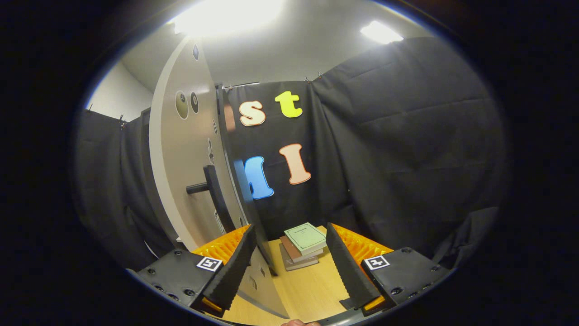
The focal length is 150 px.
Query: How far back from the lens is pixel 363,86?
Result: 0.633 meters
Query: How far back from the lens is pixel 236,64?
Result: 1.029 meters
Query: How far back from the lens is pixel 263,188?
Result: 0.874 meters
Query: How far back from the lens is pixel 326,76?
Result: 0.906 meters
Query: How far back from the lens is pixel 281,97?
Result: 1.026 meters
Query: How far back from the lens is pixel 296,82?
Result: 1.082 meters
